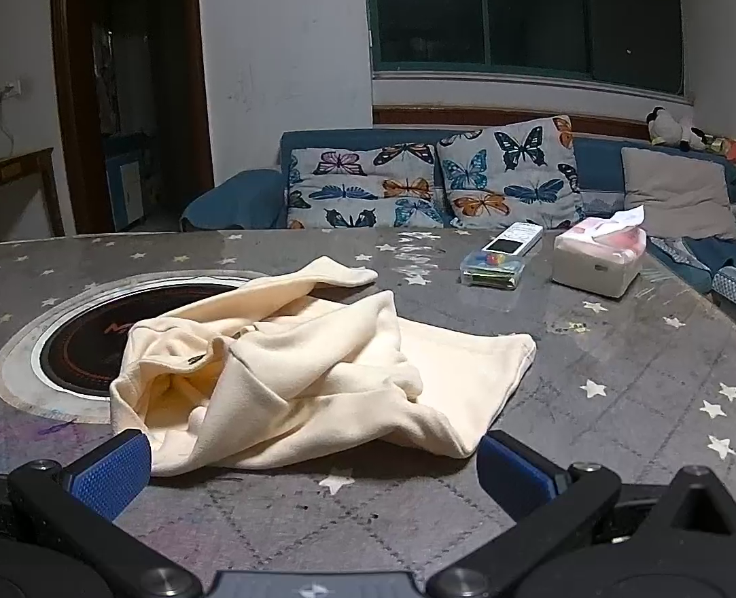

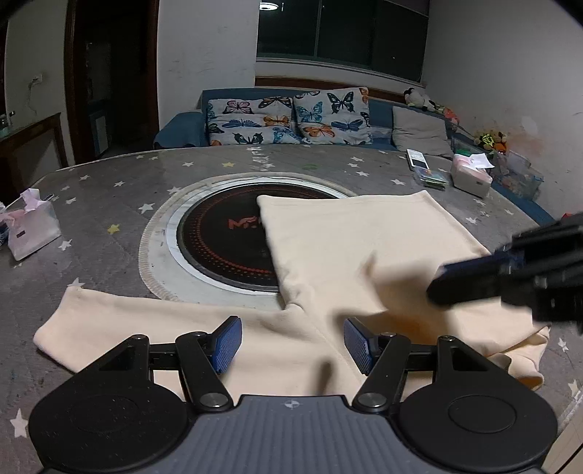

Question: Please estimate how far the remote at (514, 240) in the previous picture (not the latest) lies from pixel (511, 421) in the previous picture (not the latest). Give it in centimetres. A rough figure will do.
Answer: 38 centimeters

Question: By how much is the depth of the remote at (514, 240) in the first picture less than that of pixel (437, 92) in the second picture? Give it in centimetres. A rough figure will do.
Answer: 171 centimeters

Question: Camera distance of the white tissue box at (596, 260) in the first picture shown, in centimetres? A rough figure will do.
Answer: 50 centimeters

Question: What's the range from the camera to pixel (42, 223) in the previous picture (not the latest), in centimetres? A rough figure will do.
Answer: 240 centimeters

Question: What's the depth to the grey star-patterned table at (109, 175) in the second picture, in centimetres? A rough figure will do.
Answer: 43 centimeters

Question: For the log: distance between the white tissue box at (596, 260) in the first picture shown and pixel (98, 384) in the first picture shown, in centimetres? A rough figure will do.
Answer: 50 centimeters

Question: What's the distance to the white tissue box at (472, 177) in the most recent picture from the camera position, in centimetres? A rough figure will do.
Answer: 47 centimeters

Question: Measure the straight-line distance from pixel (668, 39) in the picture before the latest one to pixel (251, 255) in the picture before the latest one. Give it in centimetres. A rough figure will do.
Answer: 326 centimeters

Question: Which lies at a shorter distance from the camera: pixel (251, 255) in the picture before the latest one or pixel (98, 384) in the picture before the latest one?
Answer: pixel (98, 384) in the picture before the latest one

